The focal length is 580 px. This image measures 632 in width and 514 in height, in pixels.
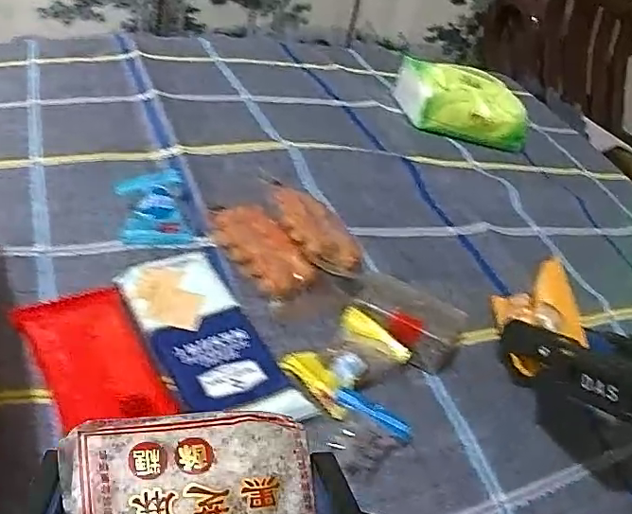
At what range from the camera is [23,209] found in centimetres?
35.2

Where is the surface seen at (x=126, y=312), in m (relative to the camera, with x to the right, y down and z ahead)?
(-0.099, 0.029, 0.294)

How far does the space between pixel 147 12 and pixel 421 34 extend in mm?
737

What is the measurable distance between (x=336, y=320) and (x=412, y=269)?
0.088 m

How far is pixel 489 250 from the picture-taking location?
457mm

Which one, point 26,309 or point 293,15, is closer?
point 26,309

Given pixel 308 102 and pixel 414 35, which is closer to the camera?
pixel 308 102

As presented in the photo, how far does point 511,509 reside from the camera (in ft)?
0.897

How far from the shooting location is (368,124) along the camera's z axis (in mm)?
580

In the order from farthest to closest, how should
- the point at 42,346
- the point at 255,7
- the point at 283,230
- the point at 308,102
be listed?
the point at 255,7 → the point at 308,102 → the point at 283,230 → the point at 42,346

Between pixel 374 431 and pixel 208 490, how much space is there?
198 mm

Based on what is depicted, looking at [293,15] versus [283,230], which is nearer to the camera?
[283,230]

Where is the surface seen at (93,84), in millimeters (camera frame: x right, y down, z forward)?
(-208, -172, 520)

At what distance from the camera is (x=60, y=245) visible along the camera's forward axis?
33.4 centimetres

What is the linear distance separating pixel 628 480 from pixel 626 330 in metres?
0.154

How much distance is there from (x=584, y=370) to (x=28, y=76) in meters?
0.537

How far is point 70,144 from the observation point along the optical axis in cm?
42.8

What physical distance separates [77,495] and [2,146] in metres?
0.401

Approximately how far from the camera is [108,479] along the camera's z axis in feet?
0.295

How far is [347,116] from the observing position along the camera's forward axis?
58.2 centimetres

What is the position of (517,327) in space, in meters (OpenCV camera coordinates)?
(0.121, 0.039, 0.331)

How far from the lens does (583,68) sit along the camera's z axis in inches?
61.72

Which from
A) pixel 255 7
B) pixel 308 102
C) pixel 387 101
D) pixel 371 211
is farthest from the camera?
pixel 255 7
